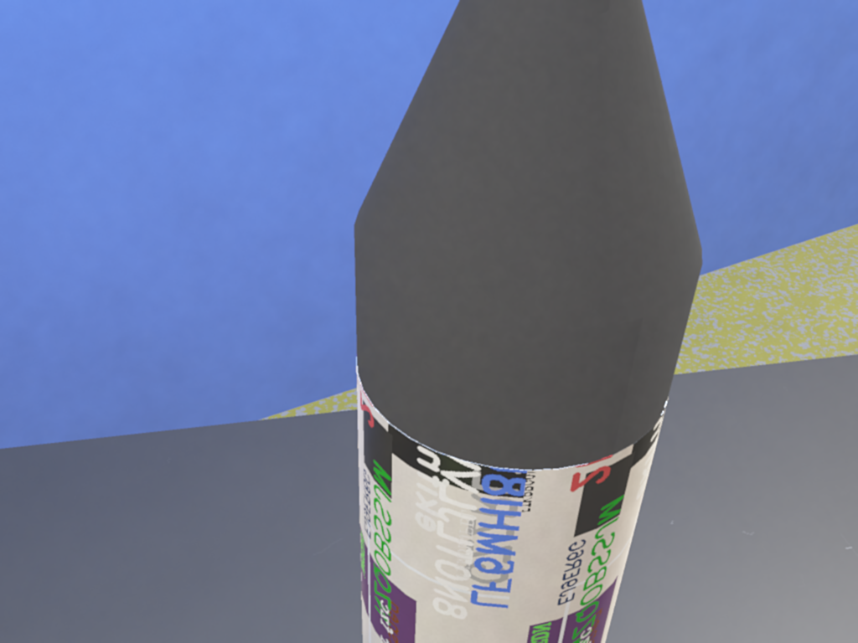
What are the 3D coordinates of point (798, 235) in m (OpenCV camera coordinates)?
(0.481, -0.112, 1.085)

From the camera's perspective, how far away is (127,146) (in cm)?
58.6

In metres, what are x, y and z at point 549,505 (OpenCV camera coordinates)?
(0.026, 0.040, 0.181)

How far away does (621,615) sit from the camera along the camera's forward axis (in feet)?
1.053

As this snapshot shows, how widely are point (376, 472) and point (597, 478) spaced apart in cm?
5.3

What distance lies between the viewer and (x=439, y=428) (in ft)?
0.570

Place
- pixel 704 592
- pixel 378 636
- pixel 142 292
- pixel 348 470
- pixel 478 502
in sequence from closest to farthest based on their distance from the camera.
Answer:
pixel 478 502 → pixel 378 636 → pixel 704 592 → pixel 348 470 → pixel 142 292

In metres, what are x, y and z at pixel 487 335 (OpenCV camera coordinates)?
(0.011, 0.003, 0.156)

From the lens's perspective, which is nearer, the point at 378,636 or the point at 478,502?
the point at 478,502

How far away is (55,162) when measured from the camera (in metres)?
0.567

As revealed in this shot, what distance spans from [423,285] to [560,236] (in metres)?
0.028

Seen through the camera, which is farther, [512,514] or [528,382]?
[512,514]

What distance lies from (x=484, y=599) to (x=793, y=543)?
21.0 cm

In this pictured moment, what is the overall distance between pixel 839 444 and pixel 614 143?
0.318 metres

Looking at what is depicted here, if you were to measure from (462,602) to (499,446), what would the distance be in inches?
2.09

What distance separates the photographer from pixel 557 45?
0.143 metres

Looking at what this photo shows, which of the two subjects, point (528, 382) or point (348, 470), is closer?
point (528, 382)

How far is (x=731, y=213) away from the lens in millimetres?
985

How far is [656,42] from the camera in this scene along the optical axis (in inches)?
30.90

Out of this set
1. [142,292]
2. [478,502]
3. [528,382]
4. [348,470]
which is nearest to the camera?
[528,382]

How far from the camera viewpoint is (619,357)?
0.161 metres

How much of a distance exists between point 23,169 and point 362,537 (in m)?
0.446

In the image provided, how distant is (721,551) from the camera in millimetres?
348
